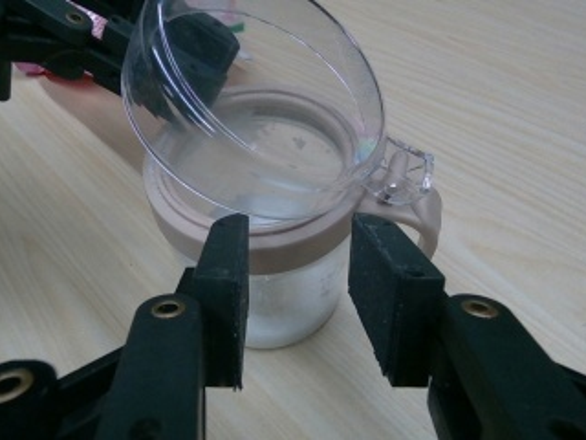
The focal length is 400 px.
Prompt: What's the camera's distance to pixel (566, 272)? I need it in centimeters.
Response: 22.0

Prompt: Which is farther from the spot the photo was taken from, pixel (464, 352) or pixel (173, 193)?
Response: pixel (173, 193)

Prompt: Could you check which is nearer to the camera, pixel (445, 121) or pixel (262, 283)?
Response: pixel (262, 283)

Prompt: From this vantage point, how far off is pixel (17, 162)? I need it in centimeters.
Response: 26.3

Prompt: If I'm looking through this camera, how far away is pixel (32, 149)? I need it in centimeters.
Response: 27.0

